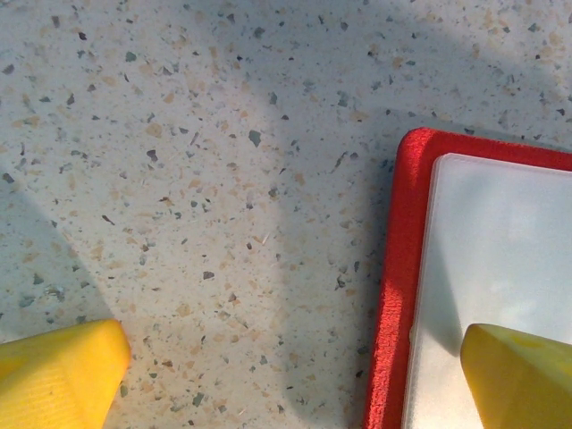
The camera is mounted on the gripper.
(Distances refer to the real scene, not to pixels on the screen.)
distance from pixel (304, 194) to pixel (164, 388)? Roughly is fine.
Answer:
approx 7 centimeters
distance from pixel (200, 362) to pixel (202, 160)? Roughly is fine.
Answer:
approx 6 centimeters
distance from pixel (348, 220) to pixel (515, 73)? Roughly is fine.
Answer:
approx 7 centimeters
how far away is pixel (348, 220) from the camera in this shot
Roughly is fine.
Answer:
Maybe 10 centimeters.
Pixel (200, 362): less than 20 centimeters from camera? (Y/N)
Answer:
Y.
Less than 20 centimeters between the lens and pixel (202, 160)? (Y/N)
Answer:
Y.
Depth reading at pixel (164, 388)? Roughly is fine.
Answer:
Depth: 10 centimeters.
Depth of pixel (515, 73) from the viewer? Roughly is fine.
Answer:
Maybe 10 centimeters.
